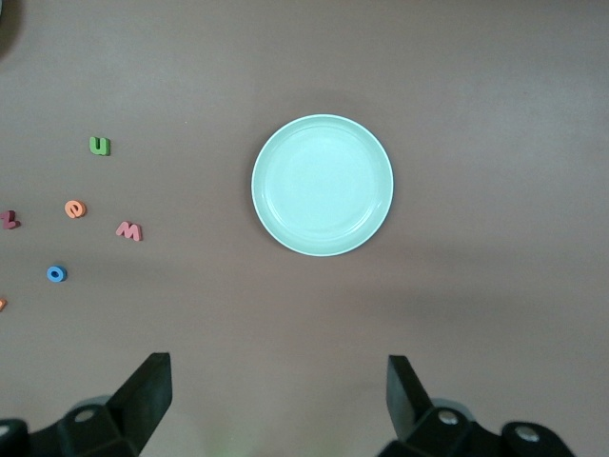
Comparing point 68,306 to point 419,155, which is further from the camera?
point 68,306

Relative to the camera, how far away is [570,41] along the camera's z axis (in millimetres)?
498

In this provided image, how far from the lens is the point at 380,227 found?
1.816 ft

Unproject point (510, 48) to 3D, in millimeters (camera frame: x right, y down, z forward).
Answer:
(279, -249, 500)

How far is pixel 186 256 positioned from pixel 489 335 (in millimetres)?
499

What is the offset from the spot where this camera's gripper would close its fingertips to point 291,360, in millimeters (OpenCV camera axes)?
(-14, 154, 440)

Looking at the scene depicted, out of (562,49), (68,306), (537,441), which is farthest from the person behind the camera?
(68,306)

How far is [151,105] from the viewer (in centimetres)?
51.4

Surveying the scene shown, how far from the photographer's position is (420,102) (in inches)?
20.25

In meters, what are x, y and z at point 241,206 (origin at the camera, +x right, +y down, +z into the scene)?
(-0.097, -0.035, 0.547)

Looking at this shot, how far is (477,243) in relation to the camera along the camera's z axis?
55.9cm

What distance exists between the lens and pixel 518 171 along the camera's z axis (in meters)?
0.536

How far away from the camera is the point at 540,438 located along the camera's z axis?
9.3cm

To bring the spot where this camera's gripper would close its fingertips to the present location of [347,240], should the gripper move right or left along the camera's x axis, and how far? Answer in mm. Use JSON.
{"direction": "right", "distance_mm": 71}

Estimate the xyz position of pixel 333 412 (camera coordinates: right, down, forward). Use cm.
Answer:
(4.5, 31.2, 62.6)

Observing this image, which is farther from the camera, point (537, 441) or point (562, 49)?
point (562, 49)

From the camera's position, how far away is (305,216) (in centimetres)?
54.5

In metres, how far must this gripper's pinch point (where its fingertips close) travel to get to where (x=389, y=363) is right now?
0.048

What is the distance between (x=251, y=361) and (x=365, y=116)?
0.423 metres

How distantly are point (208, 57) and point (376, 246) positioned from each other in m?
0.359

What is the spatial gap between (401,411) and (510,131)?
0.515 m

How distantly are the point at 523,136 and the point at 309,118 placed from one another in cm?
31.0

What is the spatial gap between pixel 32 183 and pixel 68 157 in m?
0.070

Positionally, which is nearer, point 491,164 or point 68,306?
point 491,164

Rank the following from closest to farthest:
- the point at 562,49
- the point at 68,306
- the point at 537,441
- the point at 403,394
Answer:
the point at 537,441 → the point at 403,394 → the point at 562,49 → the point at 68,306

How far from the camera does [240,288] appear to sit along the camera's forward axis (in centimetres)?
57.6

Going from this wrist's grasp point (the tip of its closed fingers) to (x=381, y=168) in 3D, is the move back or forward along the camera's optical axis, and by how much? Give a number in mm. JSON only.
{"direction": "forward", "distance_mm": 353}
